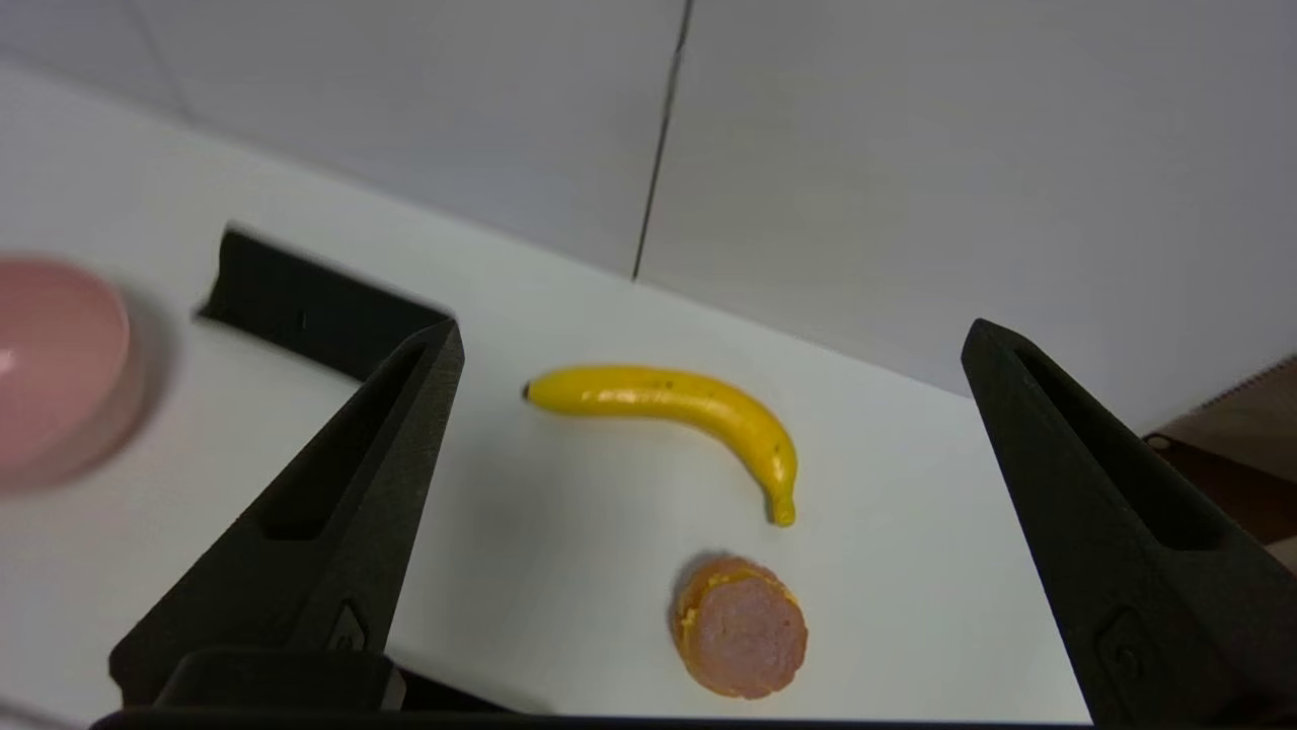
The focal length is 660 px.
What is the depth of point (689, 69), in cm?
36.9
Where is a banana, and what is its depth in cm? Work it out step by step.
Position in the image: (632, 391)
Edges: (576, 367), (795, 475)
Size in pixels = sqrt((795 - 576)^2 + (475 - 367)^2) = 244 px
Real size ≈ 16.7 cm
Distance from the camera = focal length * real size / size in pixels = 660 * 16.7 / 244 = 45.2 cm
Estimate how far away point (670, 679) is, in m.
0.390
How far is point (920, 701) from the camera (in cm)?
40.6
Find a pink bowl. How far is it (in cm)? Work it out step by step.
Position in the image: (69, 358)
Edges: (71, 265), (71, 475)
Size in pixels = 475 - 265 = 210 px
Real size ≈ 12.9 cm
Distance from the camera = focal length * real size / size in pixels = 660 * 12.9 / 210 = 40.5 cm
